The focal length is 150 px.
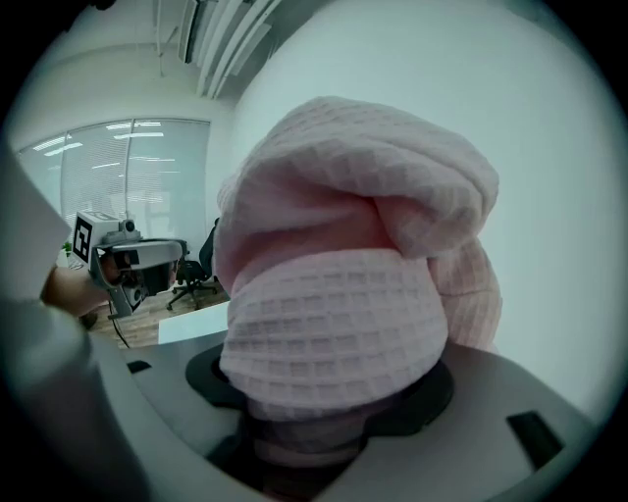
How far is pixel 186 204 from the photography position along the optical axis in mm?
1516

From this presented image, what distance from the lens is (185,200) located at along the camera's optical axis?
58.83 inches

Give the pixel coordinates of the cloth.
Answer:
(343, 264)

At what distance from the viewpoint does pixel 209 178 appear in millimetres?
1556

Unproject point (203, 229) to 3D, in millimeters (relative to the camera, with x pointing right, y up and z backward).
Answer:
(-1518, 277, -1740)

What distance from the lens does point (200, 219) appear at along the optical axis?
1.679m

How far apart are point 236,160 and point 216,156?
1.796 ft

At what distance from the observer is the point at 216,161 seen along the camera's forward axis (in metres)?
1.523

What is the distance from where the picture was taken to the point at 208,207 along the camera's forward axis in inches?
65.62

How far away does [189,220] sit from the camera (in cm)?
159.9

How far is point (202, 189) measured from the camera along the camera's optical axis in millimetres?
1577

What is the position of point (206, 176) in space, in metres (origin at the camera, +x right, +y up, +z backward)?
(-1.378, 0.934, -1.529)
